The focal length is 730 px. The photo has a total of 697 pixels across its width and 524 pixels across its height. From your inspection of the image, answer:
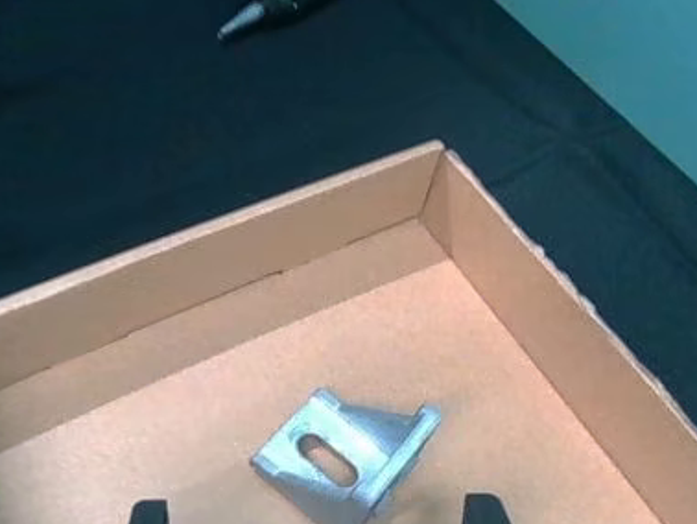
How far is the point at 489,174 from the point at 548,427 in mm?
118

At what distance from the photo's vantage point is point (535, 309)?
268 mm

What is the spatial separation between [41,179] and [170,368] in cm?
10.4

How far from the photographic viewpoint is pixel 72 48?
336 mm

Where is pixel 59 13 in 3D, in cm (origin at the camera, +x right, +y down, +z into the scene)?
(-14.4, -12.4, 34.9)

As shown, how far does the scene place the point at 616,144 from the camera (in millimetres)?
352

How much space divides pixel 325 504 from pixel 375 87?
0.685 feet

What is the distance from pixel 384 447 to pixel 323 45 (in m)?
0.213

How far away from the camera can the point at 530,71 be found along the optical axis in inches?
14.76

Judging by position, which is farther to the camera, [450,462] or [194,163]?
[194,163]

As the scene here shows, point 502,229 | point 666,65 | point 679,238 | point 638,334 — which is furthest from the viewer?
point 666,65

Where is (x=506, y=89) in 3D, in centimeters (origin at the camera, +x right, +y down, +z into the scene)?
(7.6, -8.4, 36.5)

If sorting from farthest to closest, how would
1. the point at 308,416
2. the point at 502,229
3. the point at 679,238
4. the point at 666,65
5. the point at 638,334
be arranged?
the point at 666,65 > the point at 679,238 > the point at 638,334 > the point at 502,229 > the point at 308,416

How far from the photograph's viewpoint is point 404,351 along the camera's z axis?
10.67 inches

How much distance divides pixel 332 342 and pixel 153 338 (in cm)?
6.5

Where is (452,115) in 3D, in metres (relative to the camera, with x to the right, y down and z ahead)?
(0.048, -0.069, 0.350)

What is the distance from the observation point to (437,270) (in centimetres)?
29.4

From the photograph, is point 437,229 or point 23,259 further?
point 437,229

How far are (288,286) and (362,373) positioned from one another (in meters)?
0.044

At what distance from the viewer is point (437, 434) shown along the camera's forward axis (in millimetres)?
255

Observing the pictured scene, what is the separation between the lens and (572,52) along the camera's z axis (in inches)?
15.22

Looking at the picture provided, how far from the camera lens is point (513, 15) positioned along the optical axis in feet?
1.332

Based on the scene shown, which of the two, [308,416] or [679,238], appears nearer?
[308,416]
